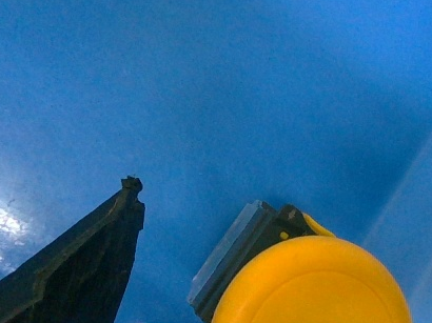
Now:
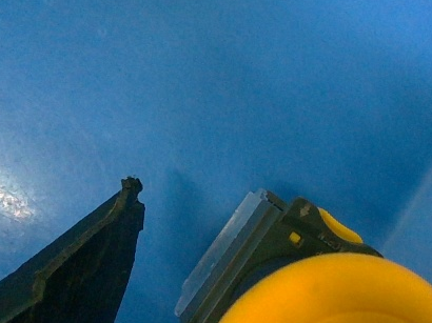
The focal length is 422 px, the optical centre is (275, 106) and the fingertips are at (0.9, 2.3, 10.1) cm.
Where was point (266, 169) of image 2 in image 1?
[263, 182]
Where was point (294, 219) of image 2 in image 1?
[283, 221]
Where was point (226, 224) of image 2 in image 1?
[228, 229]
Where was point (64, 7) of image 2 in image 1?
[95, 52]
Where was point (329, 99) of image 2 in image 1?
[320, 121]
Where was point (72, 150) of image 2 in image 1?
[101, 169]
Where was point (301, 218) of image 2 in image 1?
[289, 220]
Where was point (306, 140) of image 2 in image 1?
[298, 157]
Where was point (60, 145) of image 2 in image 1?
[92, 164]
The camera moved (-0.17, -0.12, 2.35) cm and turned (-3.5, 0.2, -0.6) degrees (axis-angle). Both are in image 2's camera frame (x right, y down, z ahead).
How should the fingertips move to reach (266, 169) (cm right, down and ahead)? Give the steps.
Match in image 1: (263, 182)
Lens distortion: small
Corrected for the turn = (263, 182) rotated by (3.5, -0.2, 0.6) degrees = (261, 156)
Disparity in y = 156 - 169 = -13 px
Pixels from centre = 156 - 106 = 50 px
Depth = (focal length · move down - pixels from centre · move ahead) / disparity = (422 · (-0.12) - 50 · 2.35) / (-13) = (-50.64 - 117.5) / (-13) = -168.14 / (-13) = 12.9 cm
Right of the camera = (x - centre x) · depth / focal length = (266 - 275) · 12.9 / 422 = -0.3 cm
Down from the camera = (y - centre y) · depth / focal length = (169 - 106) · 12.9 / 422 = 1.9 cm
From the fingertips = (right, down, depth) - fingertips = (-0.3, 1.9, 12.9) - (0.9, 2.3, 10.1) = (-1.2, -0.4, 2.8) cm
Would closing now pinch that exact spot? no
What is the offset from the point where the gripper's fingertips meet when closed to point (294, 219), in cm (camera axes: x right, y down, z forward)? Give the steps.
Match in image 1: (283, 221)
Lens distortion: small
Corrected for the turn = (283, 221) rotated by (3.5, -0.2, 0.6) degrees = (280, 194)
Disparity in y = 194 - 219 = -25 px
Pixels from centre = 194 - 106 = 88 px
Depth = (focal length · move down - pixels from centre · move ahead) / disparity = (422 · (-0.12) - 88 · 2.35) / (-25) = (-50.64 - 206.8) / (-25) = -257.44 / (-25) = 10.3 cm
Right of the camera = (x - centre x) · depth / focal length = (294 - 275) · 10.3 / 422 = 0.5 cm
Down from the camera = (y - centre y) · depth / focal length = (219 - 106) · 10.3 / 422 = 2.8 cm
From the fingertips = (right, down, depth) - fingertips = (0.5, 2.8, 10.3) - (0.9, 2.3, 10.1) = (-0.4, 0.5, 0.2) cm
Would closing now pinch that exact spot? yes
